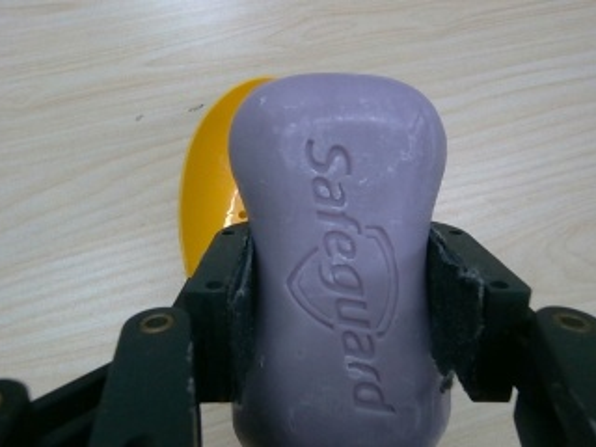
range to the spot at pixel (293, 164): 3.2 inches.
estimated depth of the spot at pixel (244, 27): 9.9 inches.
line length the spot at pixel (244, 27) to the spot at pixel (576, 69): 8.5 inches.
